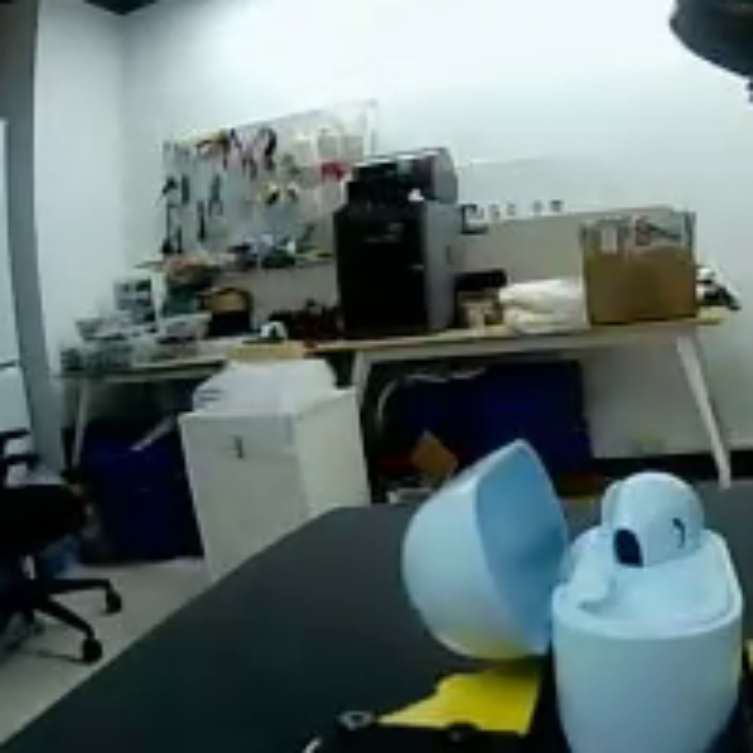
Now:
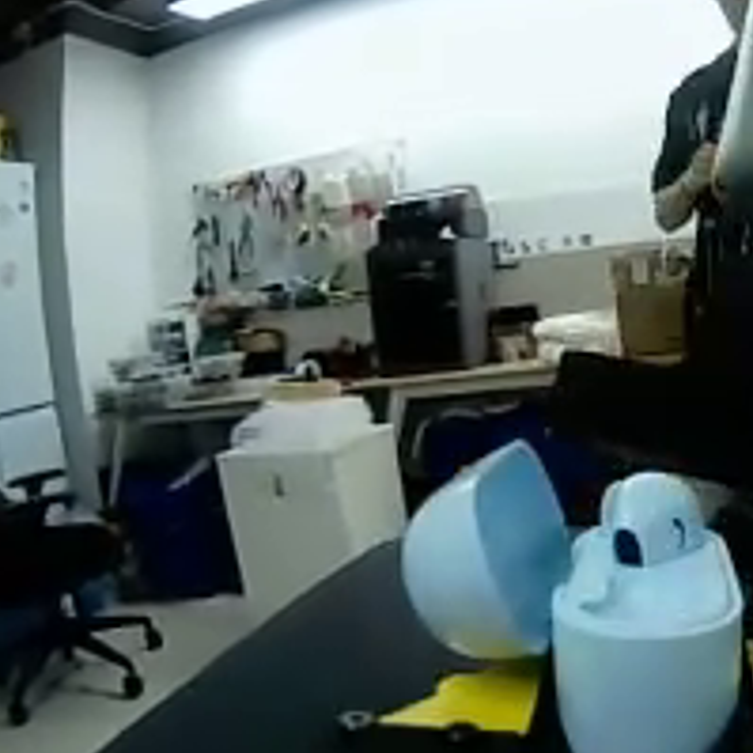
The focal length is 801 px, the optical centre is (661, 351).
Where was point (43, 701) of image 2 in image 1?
[2, 665]
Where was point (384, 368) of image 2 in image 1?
[348, 331]
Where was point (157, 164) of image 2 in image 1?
[128, 122]
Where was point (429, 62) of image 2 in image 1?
[404, 23]
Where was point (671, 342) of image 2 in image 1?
[637, 313]
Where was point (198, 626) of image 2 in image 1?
[157, 589]
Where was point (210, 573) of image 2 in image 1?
[171, 536]
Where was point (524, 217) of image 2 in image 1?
[494, 181]
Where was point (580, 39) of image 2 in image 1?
[558, 4]
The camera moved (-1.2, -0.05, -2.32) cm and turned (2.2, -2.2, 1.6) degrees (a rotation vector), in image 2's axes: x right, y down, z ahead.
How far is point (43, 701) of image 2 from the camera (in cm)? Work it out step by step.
Match in image 1: (2, 665)
Lens distortion: too large to triangulate
Estimated depth ≈ 167.8 cm
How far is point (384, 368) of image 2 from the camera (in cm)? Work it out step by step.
Match in image 1: (348, 331)
Lens distortion: too large to triangulate
Estimated depth ≈ 282.7 cm
